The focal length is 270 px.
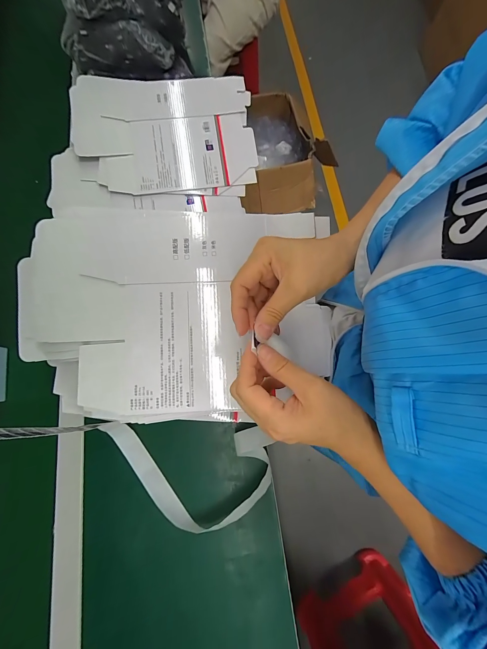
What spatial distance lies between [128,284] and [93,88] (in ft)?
1.602

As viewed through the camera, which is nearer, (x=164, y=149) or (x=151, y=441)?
(x=151, y=441)

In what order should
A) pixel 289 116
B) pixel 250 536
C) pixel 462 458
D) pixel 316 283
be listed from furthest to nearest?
pixel 289 116 > pixel 250 536 > pixel 316 283 > pixel 462 458

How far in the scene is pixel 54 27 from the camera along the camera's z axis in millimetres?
752

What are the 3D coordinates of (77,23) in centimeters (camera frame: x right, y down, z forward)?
(-31.2, -56.4, 50.0)

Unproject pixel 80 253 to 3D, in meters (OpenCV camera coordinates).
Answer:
(-0.205, -0.090, 0.335)

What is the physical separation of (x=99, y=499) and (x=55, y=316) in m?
0.339

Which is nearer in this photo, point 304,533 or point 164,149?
point 164,149

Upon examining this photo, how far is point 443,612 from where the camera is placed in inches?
8.32

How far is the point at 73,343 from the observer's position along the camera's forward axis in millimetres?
331

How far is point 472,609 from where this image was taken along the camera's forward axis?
187 millimetres

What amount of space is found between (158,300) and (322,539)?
1.211 m

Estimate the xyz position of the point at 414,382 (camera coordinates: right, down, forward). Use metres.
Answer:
(0.101, 0.034, 0.157)

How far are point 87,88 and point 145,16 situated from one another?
0.581 ft

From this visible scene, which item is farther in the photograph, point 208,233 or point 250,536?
point 250,536

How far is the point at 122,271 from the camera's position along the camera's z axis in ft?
1.104

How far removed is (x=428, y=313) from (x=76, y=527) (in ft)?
1.880

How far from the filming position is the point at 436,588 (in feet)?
0.762

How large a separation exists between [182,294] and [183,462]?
0.280 meters

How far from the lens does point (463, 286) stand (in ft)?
0.427

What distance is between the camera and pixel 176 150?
1.788 feet

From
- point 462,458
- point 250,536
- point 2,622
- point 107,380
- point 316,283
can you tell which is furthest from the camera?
point 2,622

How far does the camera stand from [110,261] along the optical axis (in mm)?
335
